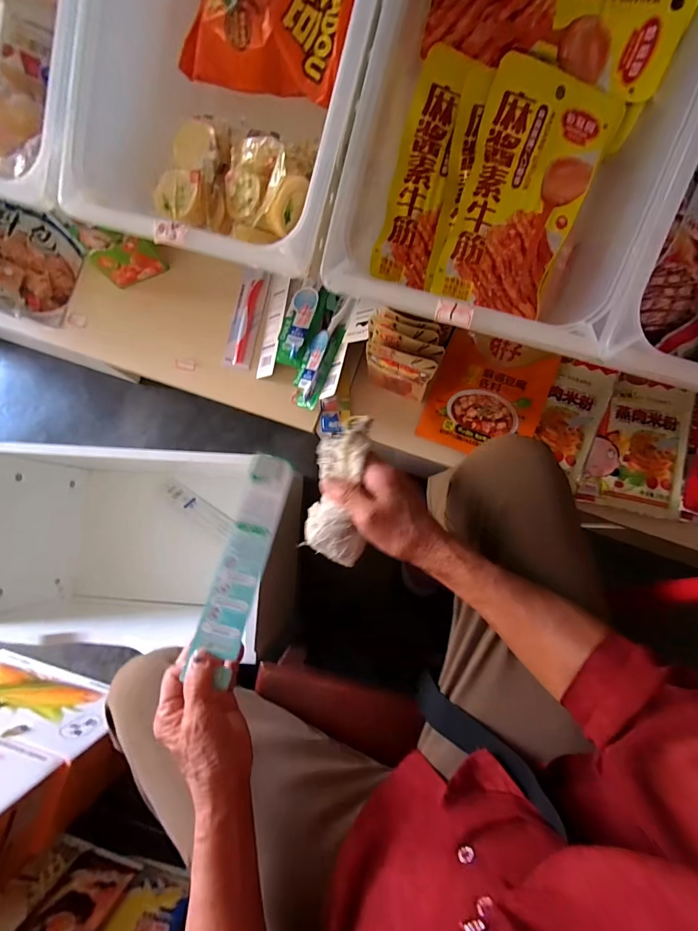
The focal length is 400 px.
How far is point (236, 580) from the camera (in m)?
0.39
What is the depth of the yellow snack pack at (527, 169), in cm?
31.8
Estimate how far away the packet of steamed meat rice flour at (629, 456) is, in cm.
52.6
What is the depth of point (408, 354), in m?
0.47
